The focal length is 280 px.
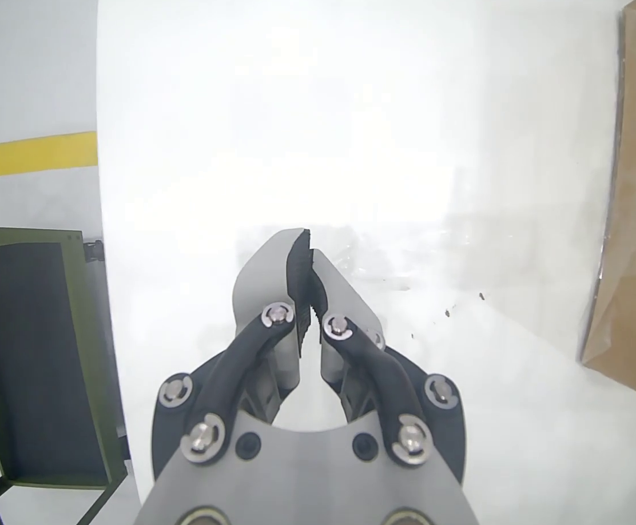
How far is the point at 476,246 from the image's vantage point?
16.3 centimetres

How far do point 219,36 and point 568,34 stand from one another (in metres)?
0.21

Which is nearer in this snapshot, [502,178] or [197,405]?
[197,405]

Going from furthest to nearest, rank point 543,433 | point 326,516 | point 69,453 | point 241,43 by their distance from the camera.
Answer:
point 69,453 → point 543,433 → point 241,43 → point 326,516

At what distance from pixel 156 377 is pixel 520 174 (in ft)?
0.82

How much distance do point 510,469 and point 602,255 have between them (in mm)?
154

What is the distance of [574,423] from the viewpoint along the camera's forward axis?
0.586 feet

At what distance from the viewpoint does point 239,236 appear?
157 millimetres

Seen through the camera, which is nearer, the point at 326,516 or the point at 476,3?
the point at 326,516

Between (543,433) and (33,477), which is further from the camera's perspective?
(33,477)

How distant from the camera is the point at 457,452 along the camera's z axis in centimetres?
6.3

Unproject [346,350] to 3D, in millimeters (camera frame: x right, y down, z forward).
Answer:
(9, 26, 84)

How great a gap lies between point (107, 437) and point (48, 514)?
76.5cm

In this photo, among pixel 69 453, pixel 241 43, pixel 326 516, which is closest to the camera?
pixel 326 516

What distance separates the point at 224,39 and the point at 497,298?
22.1 cm

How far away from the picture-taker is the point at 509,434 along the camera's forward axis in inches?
6.98

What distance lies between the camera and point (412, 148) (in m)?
0.15

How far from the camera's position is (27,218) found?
0.75 meters

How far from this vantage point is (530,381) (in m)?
0.17

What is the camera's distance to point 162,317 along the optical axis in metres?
0.16

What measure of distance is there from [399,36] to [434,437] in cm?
19.0

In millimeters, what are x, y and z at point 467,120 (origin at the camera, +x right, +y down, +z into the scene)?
(87, -82, 155)

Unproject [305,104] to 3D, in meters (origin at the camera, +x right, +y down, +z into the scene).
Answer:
(-0.007, -0.089, 0.150)
